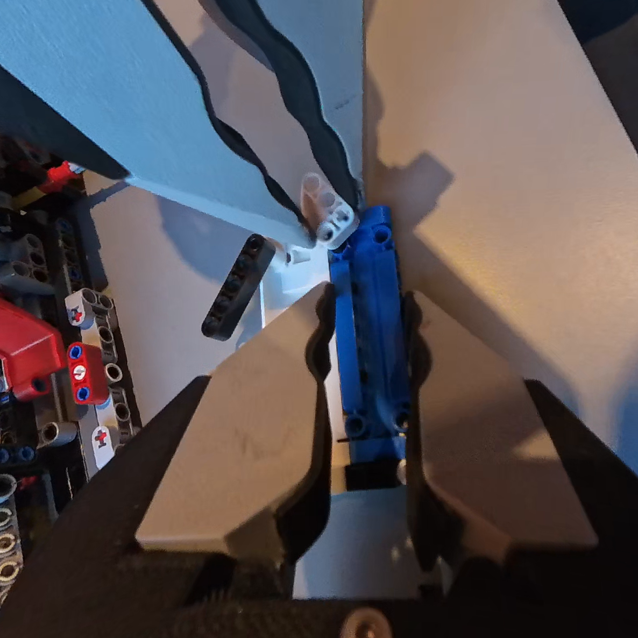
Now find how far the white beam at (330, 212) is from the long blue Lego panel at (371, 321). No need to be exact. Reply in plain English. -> Looks like 4 cm.
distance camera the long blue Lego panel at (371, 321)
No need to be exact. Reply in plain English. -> I'd estimate 14 cm.
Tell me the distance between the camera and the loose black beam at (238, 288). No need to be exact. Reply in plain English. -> Close to 16 cm.
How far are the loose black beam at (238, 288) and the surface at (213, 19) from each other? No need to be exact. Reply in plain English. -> It's about 13 cm.
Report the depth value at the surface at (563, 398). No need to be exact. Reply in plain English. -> I'd estimate 13 cm.
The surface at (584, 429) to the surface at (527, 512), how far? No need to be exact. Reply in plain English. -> Estimated: 2 cm.
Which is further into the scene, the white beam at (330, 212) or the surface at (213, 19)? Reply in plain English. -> The surface at (213, 19), I'd say.
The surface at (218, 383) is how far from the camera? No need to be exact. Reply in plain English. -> Close to 10 cm.
